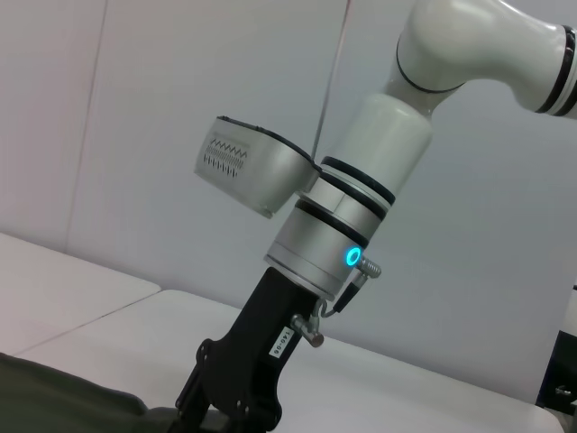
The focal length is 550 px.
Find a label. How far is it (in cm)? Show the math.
Position in the image: (287, 333)
Opposite edges: (273, 356), (290, 329)
Size in the image = √((290 − 273)² + (356 − 329)²) = 32 px
True size ≈ 2.4 cm
Depth = focal length × true size / size in the image = 550 × 2.4 / 32 = 41.2 cm
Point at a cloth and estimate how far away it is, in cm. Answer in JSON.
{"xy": [42, 399], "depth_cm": 48.9}
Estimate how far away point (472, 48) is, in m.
0.373
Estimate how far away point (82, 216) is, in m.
0.906
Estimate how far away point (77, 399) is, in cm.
49.8
